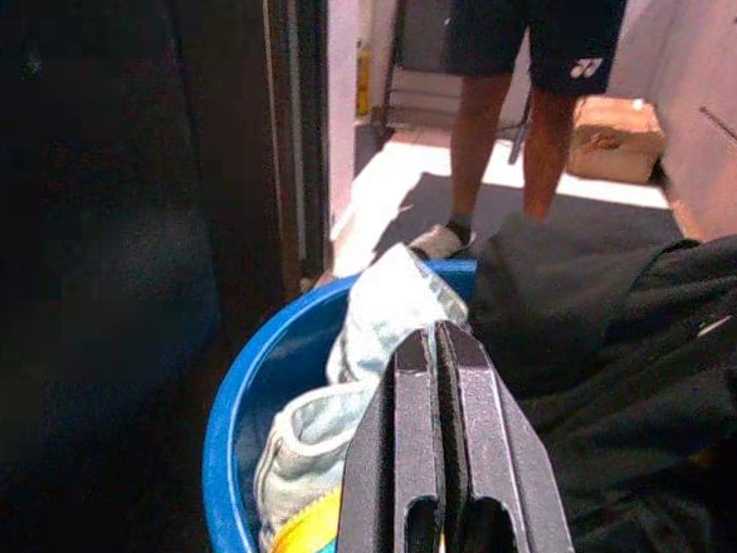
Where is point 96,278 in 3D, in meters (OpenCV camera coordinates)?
(-0.114, 0.001, 0.214)

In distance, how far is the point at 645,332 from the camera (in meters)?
0.260

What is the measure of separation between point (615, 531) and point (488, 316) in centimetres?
13.2

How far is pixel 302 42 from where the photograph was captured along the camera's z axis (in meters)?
0.976

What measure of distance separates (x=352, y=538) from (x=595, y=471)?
0.227m

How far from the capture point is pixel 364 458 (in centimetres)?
7.7

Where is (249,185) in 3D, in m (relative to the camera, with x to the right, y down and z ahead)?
(-0.081, -0.062, 0.348)

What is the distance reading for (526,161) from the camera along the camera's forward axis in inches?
50.00

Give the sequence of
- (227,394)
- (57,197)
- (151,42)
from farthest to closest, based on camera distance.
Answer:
(227,394), (151,42), (57,197)

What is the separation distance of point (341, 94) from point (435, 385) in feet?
3.755

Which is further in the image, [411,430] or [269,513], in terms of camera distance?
[269,513]

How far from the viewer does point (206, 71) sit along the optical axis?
274 millimetres

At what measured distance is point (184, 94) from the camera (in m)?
0.254

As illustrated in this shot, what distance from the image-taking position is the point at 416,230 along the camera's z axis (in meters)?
1.478

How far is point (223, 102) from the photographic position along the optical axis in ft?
0.971

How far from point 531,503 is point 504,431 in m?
0.011

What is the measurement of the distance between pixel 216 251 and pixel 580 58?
0.990 meters

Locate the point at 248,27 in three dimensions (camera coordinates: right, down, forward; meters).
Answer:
(-0.073, -0.153, 0.314)

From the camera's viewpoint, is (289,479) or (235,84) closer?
(289,479)

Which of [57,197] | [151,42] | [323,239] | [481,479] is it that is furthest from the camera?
[323,239]

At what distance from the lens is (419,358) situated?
0.306 ft

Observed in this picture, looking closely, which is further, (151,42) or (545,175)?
(545,175)

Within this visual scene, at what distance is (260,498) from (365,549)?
196 mm
